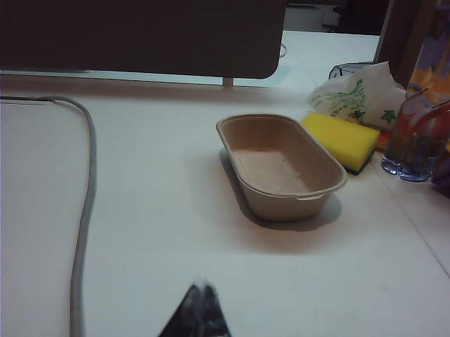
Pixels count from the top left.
required lateral move for the tray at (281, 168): Right
distance from camera to the tray: 40.6 cm
